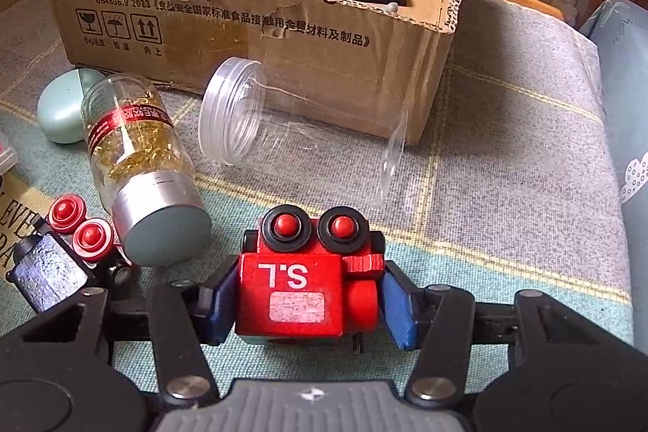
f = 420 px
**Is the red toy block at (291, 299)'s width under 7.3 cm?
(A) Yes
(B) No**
A

